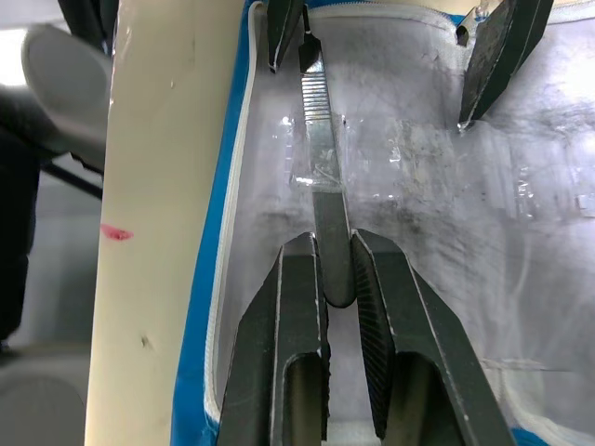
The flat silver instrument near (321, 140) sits 0.12 m from the camera.
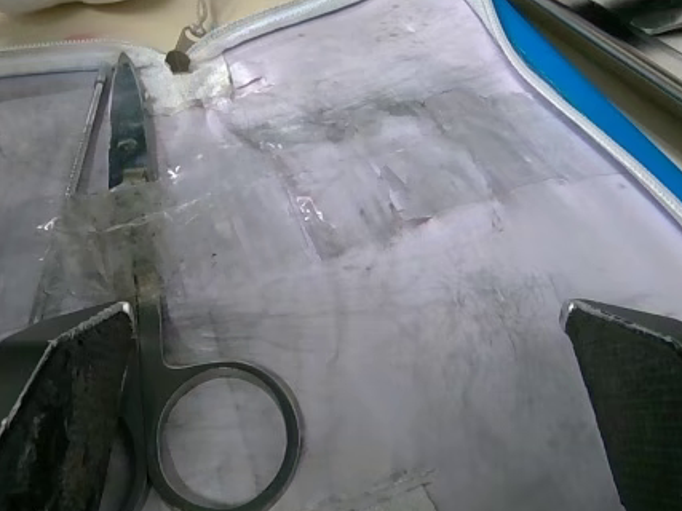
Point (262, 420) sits 0.10 m from the camera.
